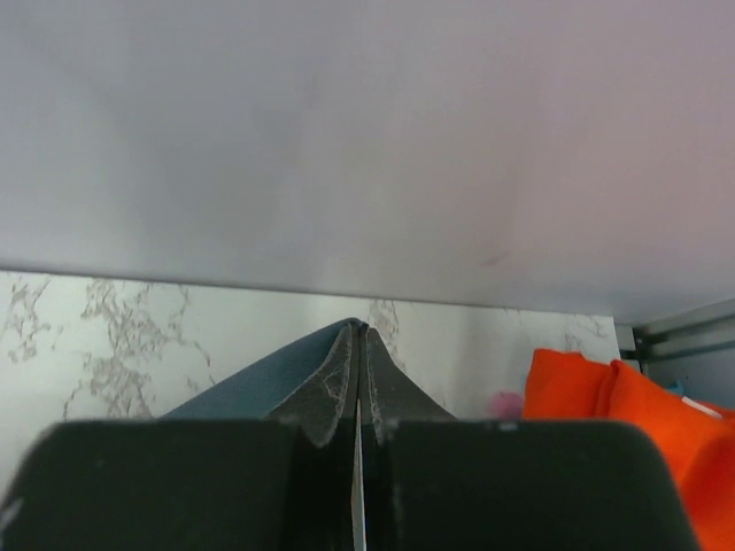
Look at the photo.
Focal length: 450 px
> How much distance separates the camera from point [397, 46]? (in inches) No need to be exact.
~5 in
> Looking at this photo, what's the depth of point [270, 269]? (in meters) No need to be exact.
~0.26 m
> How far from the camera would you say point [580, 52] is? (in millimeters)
~117 mm
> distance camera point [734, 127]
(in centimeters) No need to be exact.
~15 cm
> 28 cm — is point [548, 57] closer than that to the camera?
Yes
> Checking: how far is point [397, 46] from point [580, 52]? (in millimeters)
~48 mm
